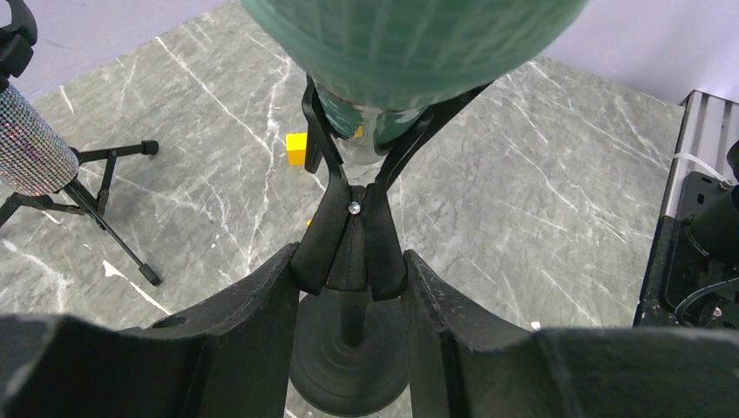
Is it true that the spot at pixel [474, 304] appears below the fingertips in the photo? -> Yes.
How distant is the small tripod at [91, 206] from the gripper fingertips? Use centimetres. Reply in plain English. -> The separation between the fingertips and the small tripod at [91, 206] measures 29.2 centimetres.
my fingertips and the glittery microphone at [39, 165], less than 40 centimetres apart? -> Yes.
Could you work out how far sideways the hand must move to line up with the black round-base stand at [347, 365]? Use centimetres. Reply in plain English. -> Seen from the wrist camera, the black round-base stand at [347, 365] is offset from the fingertips by 1.0 centimetres to the left.
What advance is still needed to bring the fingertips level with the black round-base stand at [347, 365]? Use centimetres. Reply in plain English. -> Along where the gripper points, the separation between its tips and the black round-base stand at [347, 365] is 0.9 centimetres.
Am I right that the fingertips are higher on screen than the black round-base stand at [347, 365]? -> Yes.
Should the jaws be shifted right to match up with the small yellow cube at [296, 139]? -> No.
